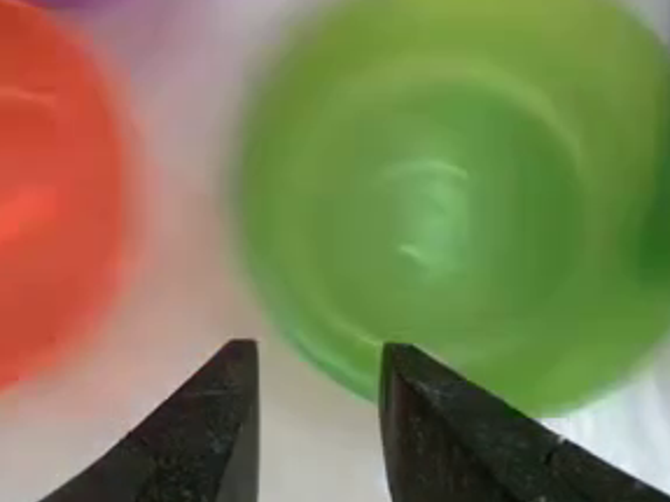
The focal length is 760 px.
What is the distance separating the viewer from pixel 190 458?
6.8cm

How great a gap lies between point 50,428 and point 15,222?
0.220 feet

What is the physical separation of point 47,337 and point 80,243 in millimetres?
32

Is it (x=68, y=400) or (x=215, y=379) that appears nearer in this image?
(x=215, y=379)

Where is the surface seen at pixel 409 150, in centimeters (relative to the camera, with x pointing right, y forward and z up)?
(2.3, 24.9, 3.3)

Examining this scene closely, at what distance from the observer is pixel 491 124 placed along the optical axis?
0.822 ft

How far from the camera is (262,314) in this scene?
0.239 m

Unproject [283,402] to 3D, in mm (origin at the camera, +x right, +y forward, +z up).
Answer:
(-17, 233, -47)

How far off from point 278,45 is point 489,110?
0.241 ft

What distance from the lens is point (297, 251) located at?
0.790ft

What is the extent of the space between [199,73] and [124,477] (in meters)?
0.210

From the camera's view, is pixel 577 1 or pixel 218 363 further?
pixel 577 1

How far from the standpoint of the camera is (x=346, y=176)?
24.7 centimetres

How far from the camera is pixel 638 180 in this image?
24.0cm

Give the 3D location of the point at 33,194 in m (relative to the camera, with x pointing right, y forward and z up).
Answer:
(-0.100, 0.239, 0.018)

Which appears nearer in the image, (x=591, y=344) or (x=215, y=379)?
(x=215, y=379)

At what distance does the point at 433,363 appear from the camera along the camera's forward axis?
98mm

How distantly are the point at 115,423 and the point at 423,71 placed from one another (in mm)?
150

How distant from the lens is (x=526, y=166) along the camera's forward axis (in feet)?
0.815

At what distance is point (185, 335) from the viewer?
236 mm
